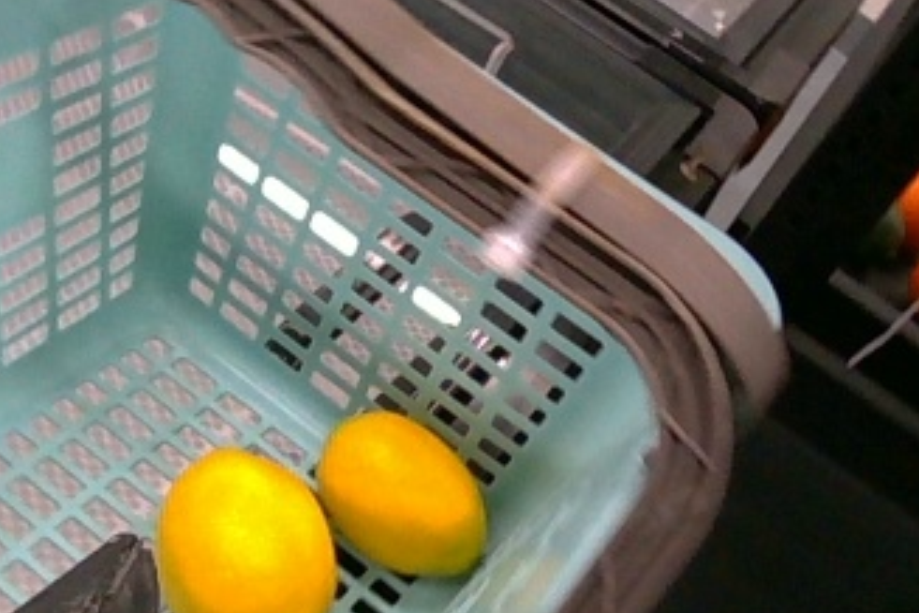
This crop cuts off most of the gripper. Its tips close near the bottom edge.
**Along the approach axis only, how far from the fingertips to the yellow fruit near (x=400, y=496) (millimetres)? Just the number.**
300

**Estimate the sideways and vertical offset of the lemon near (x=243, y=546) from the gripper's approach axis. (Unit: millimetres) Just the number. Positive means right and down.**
[-107, 211]

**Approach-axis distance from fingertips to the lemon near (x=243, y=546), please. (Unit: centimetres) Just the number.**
25.5

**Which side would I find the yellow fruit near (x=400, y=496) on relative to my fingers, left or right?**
left

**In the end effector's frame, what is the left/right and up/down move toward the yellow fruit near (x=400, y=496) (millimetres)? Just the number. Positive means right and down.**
[-51, 221]

